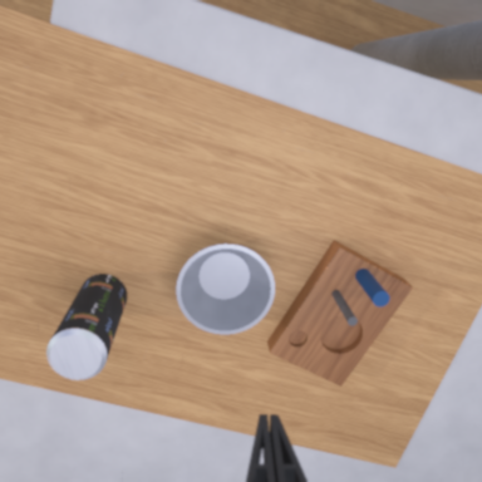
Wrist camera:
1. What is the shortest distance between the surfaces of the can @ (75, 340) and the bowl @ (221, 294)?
0.06 m.
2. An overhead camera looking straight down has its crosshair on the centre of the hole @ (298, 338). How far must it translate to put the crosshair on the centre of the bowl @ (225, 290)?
0.11 m.
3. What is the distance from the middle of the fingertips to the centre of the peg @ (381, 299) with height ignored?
0.19 m.
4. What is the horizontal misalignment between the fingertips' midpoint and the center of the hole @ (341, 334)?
0.23 m.
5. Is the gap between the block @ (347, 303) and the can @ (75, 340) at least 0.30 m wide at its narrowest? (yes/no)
No.
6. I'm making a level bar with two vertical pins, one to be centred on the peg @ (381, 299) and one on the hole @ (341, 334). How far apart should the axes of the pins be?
0.08 m.
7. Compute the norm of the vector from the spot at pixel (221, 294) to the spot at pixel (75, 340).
0.18 m.
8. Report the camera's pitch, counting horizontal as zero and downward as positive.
71°.
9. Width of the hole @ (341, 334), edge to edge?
0.05 m.
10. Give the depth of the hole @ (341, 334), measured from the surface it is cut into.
0.01 m.
